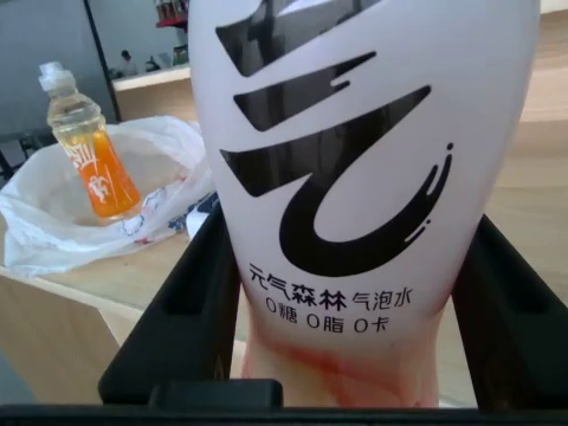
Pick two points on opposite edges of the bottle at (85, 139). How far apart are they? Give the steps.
Real size ~ 5.9 cm
Opposite edges: (65, 150), (105, 130)
Apparent size = sqrt((105 - 65)**2 + (150 - 130)**2) = 45 px
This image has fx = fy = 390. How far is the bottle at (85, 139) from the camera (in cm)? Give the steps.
Distance from the camera = focal length * real size / apparent size = 390 * 5.9 / 45 = 51.1 cm
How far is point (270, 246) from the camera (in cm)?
8.2
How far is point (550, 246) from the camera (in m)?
0.325
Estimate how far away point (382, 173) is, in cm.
6.9
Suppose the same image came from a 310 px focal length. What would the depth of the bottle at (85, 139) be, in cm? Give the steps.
Distance from the camera = focal length * real size / apparent size = 310 * 5.9 / 45 = 40.6 cm
